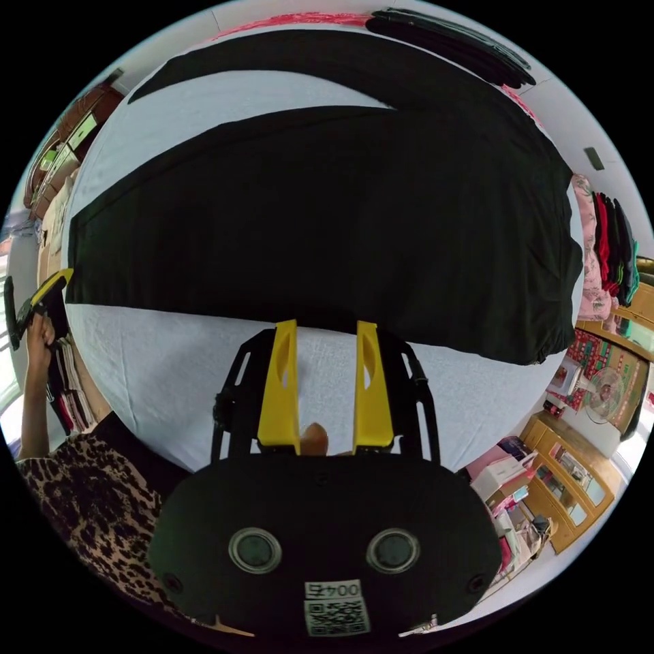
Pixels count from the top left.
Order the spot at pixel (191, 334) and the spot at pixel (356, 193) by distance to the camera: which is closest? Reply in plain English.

In this photo, of the spot at pixel (191, 334) and the spot at pixel (356, 193), the one closer to the camera is the spot at pixel (356, 193).

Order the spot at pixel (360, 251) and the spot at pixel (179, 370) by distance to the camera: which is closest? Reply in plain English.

In this photo, of the spot at pixel (360, 251) and the spot at pixel (179, 370), the one closer to the camera is the spot at pixel (360, 251).

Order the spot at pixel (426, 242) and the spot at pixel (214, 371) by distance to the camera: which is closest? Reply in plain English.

In this photo, of the spot at pixel (426, 242) and the spot at pixel (214, 371), the one closer to the camera is the spot at pixel (426, 242).

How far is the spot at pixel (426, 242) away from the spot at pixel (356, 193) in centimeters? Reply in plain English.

The direct distance between the spot at pixel (426, 242) and the spot at pixel (356, 193) works out to 12.4 cm.

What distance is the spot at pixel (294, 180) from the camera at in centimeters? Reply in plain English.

From where the picture was taken, the spot at pixel (294, 180) is about 21.5 cm away.

